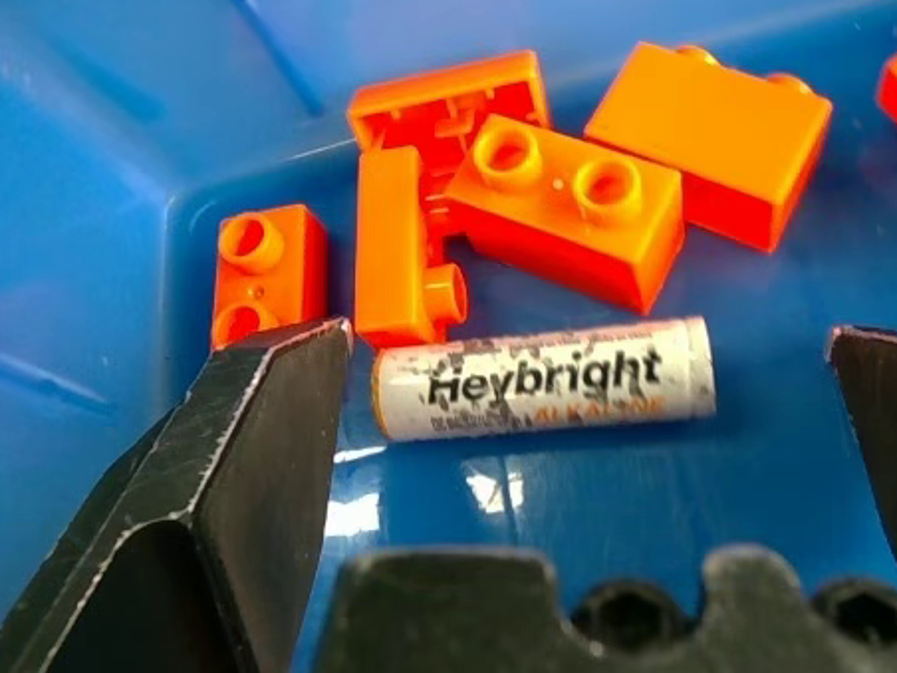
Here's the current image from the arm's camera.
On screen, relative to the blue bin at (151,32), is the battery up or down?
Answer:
down
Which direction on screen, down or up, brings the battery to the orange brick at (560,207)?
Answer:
up
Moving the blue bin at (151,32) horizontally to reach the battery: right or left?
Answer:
right
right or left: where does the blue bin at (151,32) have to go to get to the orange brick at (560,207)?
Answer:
right
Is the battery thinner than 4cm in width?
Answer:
yep
